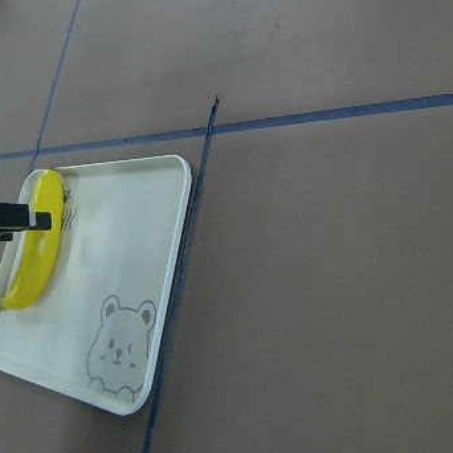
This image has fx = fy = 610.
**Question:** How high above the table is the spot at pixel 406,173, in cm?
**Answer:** ~0.0 cm

